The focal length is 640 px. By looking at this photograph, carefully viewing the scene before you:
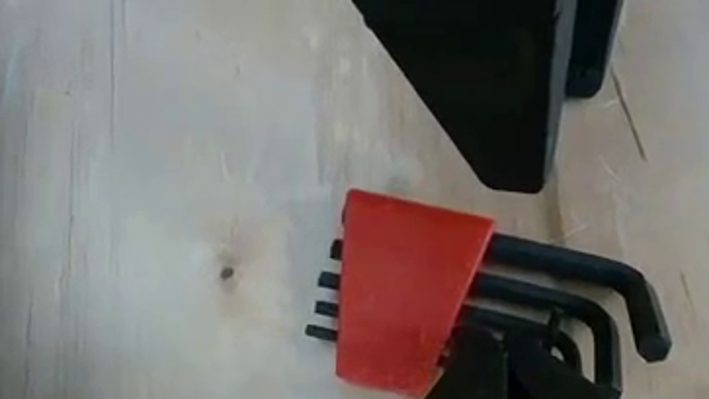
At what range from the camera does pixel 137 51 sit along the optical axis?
0.530 ft

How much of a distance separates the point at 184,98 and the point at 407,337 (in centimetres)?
7.7

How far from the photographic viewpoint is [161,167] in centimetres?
14.8

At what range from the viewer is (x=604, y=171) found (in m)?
0.126

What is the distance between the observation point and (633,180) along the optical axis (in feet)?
0.406

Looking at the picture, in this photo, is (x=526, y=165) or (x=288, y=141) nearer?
(x=526, y=165)

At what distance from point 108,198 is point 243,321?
0.043 metres

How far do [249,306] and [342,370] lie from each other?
0.025 meters

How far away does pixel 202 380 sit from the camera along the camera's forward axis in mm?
127

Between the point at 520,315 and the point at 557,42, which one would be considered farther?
the point at 520,315

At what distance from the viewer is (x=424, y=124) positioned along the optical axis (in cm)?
13.9

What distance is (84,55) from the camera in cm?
16.4

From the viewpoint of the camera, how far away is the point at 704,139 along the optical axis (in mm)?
124

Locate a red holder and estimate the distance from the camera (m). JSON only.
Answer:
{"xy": [409, 290], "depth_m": 0.121}

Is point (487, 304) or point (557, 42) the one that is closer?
point (557, 42)

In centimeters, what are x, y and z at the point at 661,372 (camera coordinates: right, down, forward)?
(5.7, 3.2, 10.9)

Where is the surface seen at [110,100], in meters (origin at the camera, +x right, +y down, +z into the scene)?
(-0.055, -0.022, 0.158)

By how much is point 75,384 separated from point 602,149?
0.386 feet
